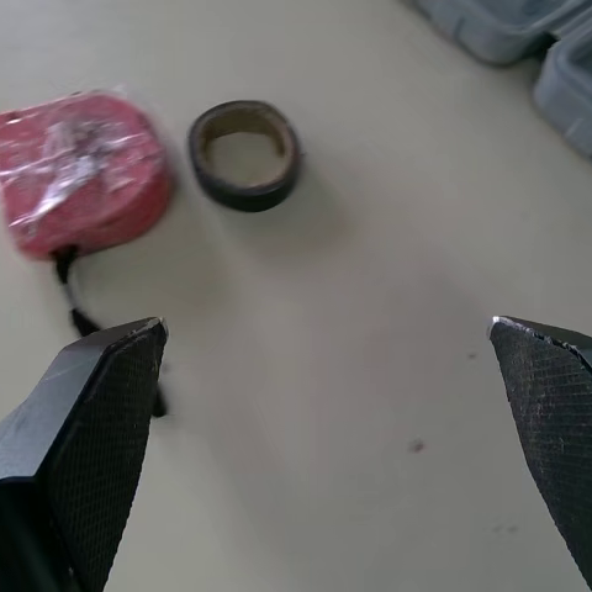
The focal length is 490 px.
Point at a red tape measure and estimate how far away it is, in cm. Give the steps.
Position in the image: (75, 167)
Opposite edges: (9, 233), (170, 190)
Apparent size = sqrt((170 - 9)^2 + (233 - 190)^2) = 167 px
True size: about 5.4 cm
Distance from the camera = focal length * true size / apparent size = 490 * 5.4 / 167 = 15.8 cm
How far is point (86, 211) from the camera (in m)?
0.156
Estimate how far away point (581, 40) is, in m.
0.191
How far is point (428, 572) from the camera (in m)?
0.119
